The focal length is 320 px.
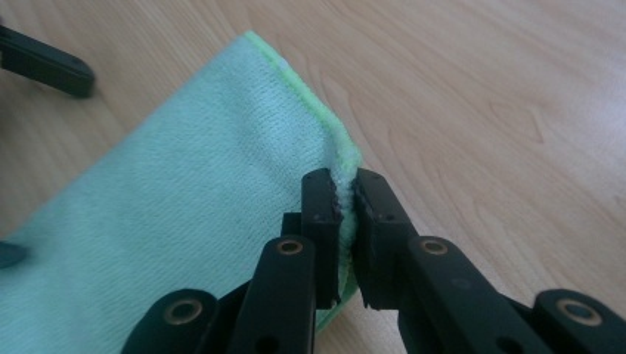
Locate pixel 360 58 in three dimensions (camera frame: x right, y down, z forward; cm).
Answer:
(2.8, -6.8, 18.3)

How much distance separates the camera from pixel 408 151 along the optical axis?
0.516 ft

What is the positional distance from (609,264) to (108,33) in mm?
292

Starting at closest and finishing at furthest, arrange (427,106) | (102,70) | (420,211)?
(420,211) → (427,106) → (102,70)

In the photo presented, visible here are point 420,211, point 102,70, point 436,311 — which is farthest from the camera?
point 102,70

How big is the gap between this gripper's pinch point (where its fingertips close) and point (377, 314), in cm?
5.4

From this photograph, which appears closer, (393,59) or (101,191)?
(101,191)

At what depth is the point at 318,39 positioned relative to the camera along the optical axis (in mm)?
191

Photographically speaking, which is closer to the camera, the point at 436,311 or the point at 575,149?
the point at 436,311

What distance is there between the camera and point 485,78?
0.568 feet

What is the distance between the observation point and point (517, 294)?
12.8 centimetres

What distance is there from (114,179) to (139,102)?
2.10 inches

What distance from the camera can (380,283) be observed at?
74 mm

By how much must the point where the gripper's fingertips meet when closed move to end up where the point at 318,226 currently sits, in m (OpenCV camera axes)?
(-0.008, 0.005, -0.039)

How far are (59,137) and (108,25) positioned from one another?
85 millimetres

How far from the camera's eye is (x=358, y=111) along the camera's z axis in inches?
6.63

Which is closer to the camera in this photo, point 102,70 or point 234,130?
point 234,130

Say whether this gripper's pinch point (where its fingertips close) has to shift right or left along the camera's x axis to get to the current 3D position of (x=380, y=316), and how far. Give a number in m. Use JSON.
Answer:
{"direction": "right", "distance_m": 0.018}

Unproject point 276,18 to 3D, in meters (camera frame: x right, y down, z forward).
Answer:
(-0.022, -0.099, 0.201)

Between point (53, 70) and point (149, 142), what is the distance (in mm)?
67

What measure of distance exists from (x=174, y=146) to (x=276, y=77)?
5.8cm

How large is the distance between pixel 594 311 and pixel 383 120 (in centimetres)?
12.5

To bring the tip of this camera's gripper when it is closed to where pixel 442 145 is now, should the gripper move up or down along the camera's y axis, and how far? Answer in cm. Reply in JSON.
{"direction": "up", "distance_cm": 2.2}

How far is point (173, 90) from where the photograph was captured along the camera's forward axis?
18.1 centimetres

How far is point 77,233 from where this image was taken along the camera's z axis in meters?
0.132

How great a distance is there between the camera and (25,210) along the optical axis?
0.509ft

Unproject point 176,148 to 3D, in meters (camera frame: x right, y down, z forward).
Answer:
(-0.064, -0.013, 0.150)
